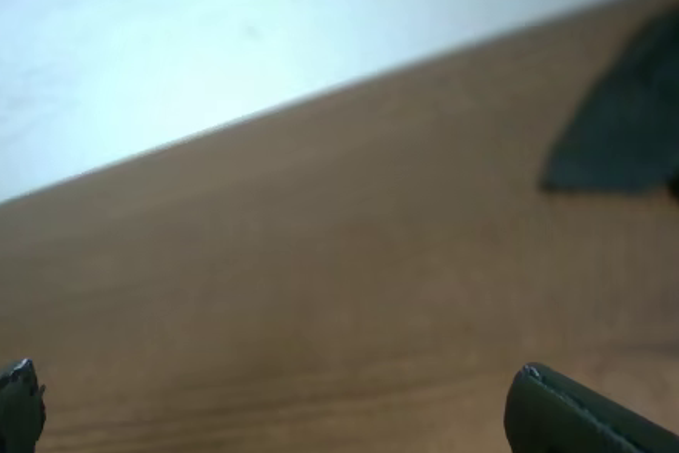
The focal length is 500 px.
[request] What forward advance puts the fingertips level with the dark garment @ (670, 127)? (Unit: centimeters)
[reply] 25.1 cm
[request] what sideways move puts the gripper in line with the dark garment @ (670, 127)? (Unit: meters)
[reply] right by 0.262 m
